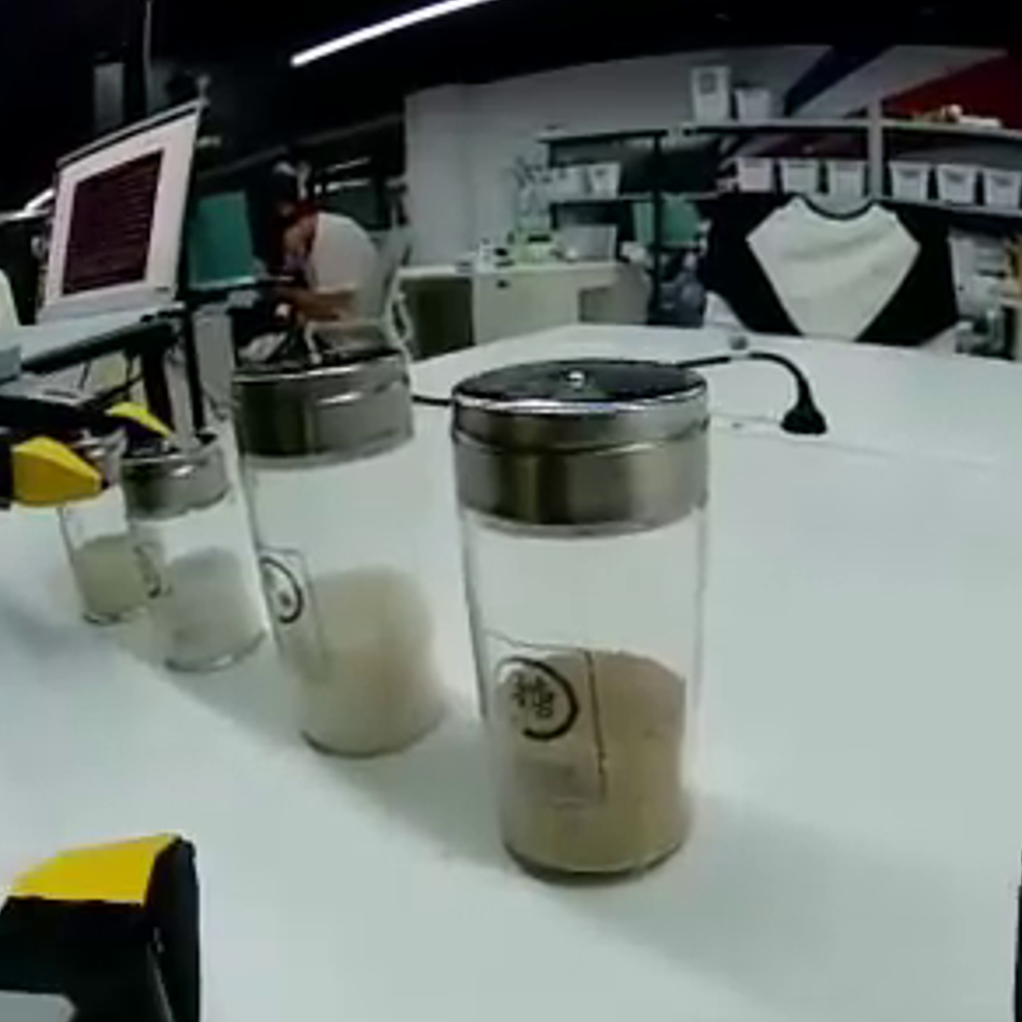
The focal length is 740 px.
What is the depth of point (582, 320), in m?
3.891
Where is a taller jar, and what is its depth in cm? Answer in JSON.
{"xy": [582, 460], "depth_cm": 13.2}
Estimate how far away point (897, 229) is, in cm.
121.0
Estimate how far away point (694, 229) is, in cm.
392.3
